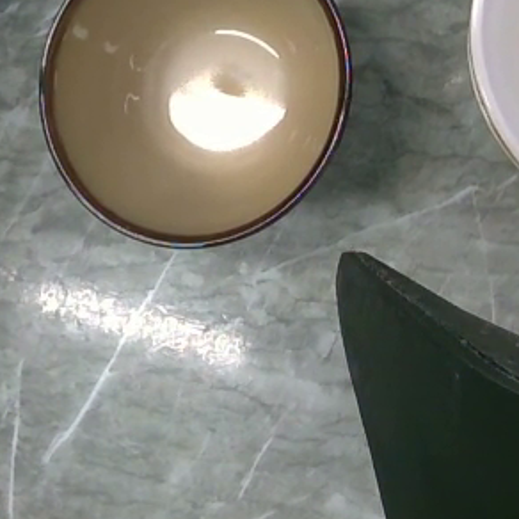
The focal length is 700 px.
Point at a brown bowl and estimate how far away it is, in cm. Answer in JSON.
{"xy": [194, 80], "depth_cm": 28.7}
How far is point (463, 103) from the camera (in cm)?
26.3
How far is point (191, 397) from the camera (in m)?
0.30
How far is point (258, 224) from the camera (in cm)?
23.0
